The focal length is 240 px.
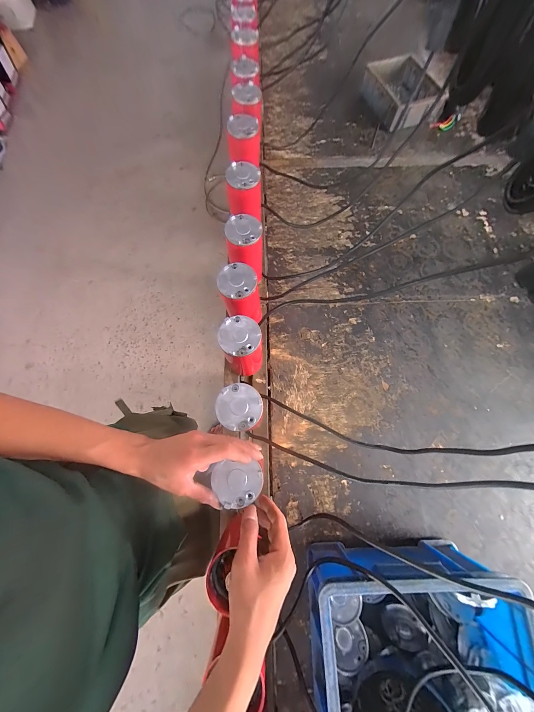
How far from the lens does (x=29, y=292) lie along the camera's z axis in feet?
5.099

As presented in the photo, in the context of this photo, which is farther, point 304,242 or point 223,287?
point 304,242

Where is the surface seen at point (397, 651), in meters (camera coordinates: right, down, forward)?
(0.227, 0.514, 0.424)

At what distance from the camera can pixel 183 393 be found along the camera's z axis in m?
1.386

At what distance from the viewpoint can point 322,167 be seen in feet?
2.618

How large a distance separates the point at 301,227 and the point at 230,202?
21.3cm

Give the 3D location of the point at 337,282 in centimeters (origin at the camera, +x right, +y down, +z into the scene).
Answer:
(19.2, -20.0, 66.1)

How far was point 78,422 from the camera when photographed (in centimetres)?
33.9

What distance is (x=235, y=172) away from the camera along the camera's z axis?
553mm

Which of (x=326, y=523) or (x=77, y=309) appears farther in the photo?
(x=77, y=309)

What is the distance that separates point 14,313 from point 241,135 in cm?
180.9

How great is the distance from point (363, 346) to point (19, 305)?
204.7 cm

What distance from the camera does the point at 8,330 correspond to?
1.514 meters

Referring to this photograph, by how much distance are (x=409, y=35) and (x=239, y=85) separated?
3.099ft

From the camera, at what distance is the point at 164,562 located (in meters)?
0.375

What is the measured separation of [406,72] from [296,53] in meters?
0.416

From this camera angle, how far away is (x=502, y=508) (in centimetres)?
50.4

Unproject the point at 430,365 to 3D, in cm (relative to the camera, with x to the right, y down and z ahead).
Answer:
(39.6, 2.4, 59.1)

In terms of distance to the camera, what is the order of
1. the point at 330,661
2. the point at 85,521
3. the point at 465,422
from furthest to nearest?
the point at 465,422, the point at 330,661, the point at 85,521

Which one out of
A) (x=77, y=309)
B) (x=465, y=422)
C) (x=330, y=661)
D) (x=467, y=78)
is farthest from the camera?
(x=77, y=309)

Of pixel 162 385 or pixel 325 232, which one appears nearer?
pixel 325 232

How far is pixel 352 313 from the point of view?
633 millimetres

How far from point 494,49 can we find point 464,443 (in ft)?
2.170
